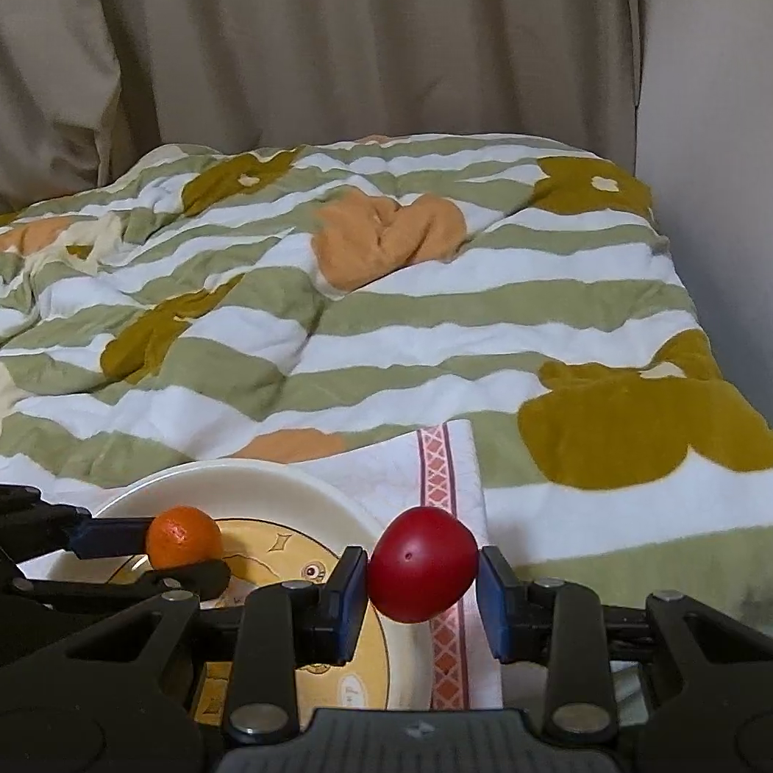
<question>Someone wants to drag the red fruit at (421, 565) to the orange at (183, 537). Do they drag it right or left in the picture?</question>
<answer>left</answer>
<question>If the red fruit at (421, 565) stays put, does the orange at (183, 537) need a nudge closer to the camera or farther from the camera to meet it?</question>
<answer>closer</answer>
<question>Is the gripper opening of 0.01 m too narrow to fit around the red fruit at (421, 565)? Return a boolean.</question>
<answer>True</answer>
